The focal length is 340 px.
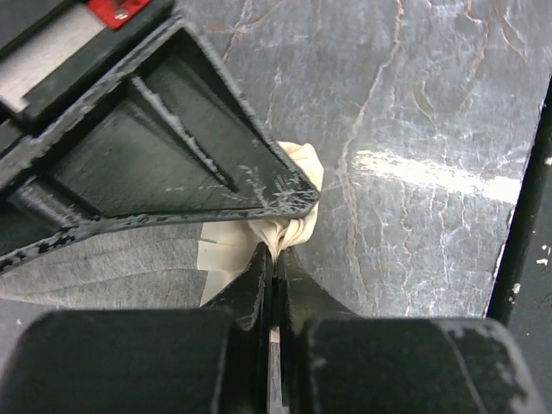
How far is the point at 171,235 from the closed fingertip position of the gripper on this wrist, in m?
0.05

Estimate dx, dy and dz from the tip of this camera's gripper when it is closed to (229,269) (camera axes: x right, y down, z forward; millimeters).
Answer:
(-22, 10, 7)

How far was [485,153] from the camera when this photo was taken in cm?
14.1

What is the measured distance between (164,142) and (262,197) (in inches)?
1.46

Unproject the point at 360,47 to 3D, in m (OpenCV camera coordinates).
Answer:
(0.036, -0.073, 0.152)

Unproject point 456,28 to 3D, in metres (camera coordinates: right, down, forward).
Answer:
(0.076, -0.078, 0.145)

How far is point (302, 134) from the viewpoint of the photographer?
15.5 centimetres

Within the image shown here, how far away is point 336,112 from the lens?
0.500 feet

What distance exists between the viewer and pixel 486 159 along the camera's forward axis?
0.14 m

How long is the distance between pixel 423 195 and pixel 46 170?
13.5cm

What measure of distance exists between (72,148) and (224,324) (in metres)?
0.08

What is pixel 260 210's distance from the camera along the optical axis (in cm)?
11.9

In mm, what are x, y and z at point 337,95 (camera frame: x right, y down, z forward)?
(26, -51, 153)

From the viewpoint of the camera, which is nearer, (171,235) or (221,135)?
(221,135)

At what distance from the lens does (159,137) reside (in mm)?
102

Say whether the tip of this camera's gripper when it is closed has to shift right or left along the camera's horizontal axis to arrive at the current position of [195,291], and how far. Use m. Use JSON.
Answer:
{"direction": "left", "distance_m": 0.039}

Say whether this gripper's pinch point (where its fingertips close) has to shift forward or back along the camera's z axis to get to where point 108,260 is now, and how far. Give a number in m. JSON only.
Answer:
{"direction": "forward", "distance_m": 0.021}

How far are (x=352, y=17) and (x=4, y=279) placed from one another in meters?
0.22

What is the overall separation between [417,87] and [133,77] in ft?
0.38

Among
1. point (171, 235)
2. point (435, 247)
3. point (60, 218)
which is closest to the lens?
point (60, 218)

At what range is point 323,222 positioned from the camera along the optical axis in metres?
0.15

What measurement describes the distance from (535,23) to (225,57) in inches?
5.29

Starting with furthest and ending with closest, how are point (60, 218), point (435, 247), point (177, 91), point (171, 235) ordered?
point (171, 235), point (435, 247), point (177, 91), point (60, 218)

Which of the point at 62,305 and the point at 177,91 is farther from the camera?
the point at 62,305

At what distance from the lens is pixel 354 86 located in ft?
0.50

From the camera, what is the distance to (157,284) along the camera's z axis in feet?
0.54
